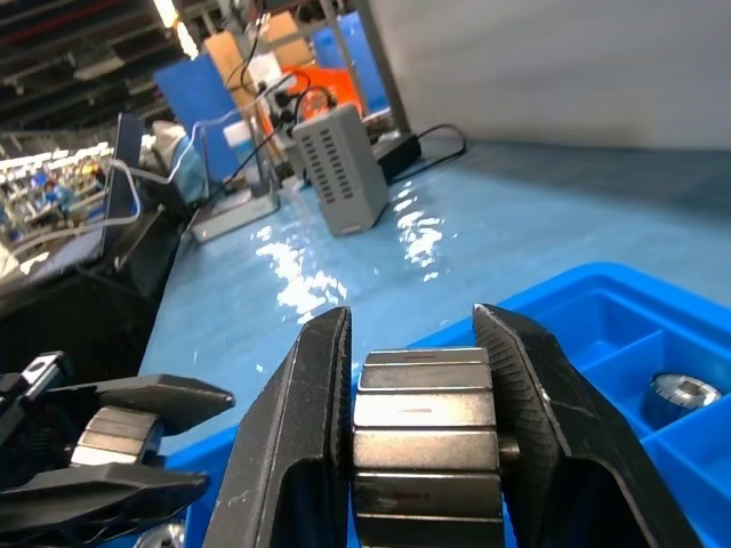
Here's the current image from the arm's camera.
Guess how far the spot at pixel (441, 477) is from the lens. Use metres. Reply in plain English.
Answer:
That's 0.068 metres.
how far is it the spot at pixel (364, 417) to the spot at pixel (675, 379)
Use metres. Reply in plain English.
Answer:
0.209 metres or so.
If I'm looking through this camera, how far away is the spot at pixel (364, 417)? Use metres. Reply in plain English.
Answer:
Around 0.077 metres.
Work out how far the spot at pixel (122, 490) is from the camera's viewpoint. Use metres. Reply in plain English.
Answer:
The camera is 0.135 metres from the spot at pixel (122, 490).
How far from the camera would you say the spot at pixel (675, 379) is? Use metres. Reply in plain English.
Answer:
The camera is 0.217 metres from the spot at pixel (675, 379).
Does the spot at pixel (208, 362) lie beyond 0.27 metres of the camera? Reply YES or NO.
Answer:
YES
